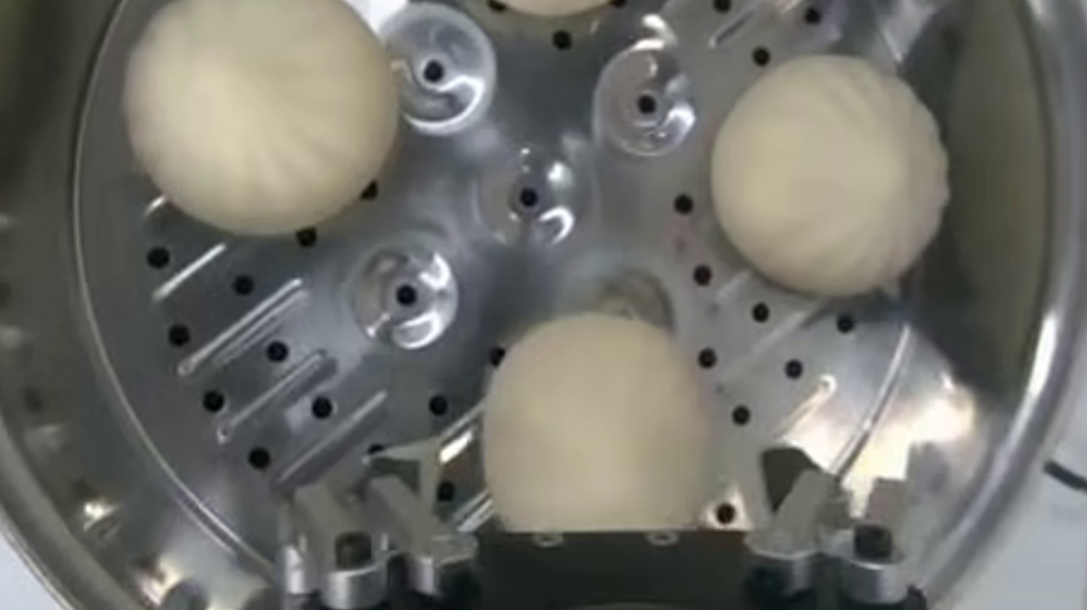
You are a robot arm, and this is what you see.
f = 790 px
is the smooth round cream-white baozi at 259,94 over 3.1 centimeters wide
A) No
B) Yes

B

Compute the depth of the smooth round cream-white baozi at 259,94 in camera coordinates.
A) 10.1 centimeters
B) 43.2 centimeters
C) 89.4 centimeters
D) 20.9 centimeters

D

